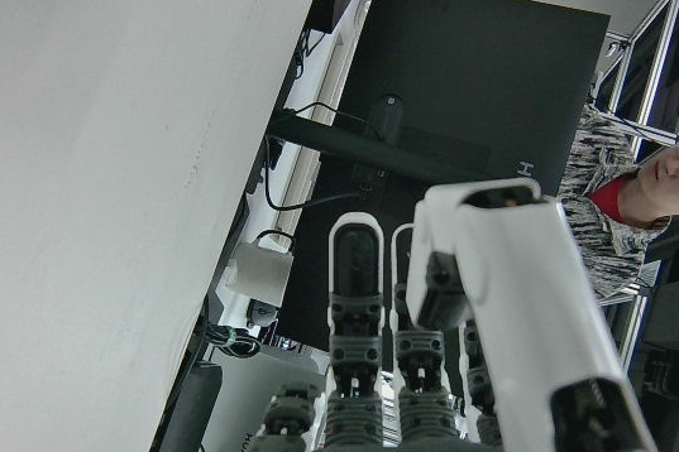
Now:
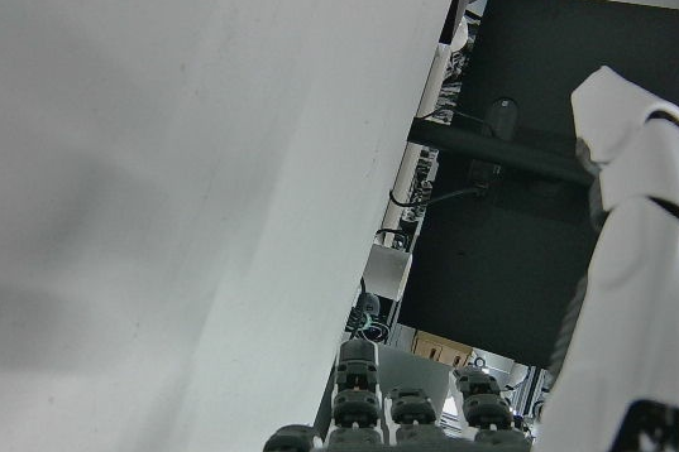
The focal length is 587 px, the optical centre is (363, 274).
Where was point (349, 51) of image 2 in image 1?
[102, 42]
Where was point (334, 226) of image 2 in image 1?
[129, 249]
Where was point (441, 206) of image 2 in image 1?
[322, 209]
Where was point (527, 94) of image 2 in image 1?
[415, 91]
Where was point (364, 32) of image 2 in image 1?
[132, 19]
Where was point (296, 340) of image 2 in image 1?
[78, 385]
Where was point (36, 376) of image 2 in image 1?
out of view
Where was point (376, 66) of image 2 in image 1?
[172, 60]
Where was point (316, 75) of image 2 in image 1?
[24, 74]
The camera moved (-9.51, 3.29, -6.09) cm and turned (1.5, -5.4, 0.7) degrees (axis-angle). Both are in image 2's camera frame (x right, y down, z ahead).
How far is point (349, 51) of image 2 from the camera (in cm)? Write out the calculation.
In image 1: (102, 42)
Lens distortion: small
Corrected for the turn = (102, 42) rotated by (-1.5, 5.4, -0.7) degrees = (165, 70)
Disparity in x = 165 - 349 = -184 px
Pixels from centre = 165 - 363 = -198 px
Depth = (focal length × move right - pixels from centre × move ahead) / disparity = (587 × (-9.51) - (-198) × (-6.09)) / (-184) = (-5582.37 - 1205.82) / (-184) = -6788.19 / (-184) = 36.9 cm
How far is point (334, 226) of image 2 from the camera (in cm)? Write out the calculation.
In image 1: (129, 249)
Lens distortion: small
Corrected for the turn = (129, 249) rotated by (-1.5, 5.4, -0.7) degrees = (191, 267)
Disparity in x = 191 - 334 = -143 px
Pixels from centre = 191 - 363 = -172 px
Depth = (focal length × move right - pixels from centre × move ahead) / disparity = (587 × (-9.51) - (-172) × (-6.09)) / (-143) = (-5582.37 - 1047.48) / (-143) = -6629.85 / (-143) = 46.4 cm
